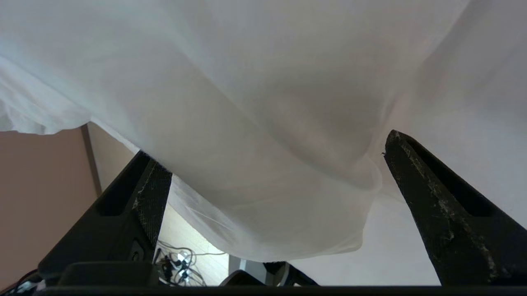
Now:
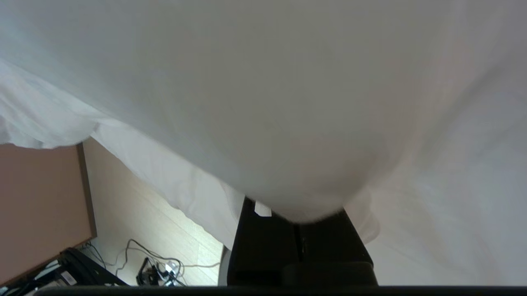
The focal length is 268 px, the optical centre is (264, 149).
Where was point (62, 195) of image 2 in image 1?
[74, 191]
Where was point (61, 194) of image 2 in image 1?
[73, 190]
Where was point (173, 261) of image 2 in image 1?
[184, 250]
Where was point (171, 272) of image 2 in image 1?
[183, 261]
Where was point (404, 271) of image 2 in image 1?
[405, 222]
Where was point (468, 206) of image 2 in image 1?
[467, 145]
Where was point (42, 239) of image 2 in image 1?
[58, 234]
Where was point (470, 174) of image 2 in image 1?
[468, 109]
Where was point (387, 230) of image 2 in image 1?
[385, 180]
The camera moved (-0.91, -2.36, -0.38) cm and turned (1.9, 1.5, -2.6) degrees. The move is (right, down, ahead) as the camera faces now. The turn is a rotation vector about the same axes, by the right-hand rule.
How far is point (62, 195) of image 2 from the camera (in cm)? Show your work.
Same point in image 1: (74, 191)
Lens distortion: small
Without the rotation = (74, 191) rotated by (-1.9, -1.5, 2.6) degrees = (60, 192)
Shift in y = 192 - 195 = -3 px, too small to triangulate
Depth ≈ 190.9 cm
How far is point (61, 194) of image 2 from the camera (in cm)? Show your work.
Same point in image 1: (73, 190)
Lens distortion: small
Without the rotation = (73, 190) rotated by (-1.9, -1.5, 2.6) degrees = (59, 191)
Shift in y = 191 - 194 = -3 px, too small to triangulate
Depth ≈ 190.3 cm
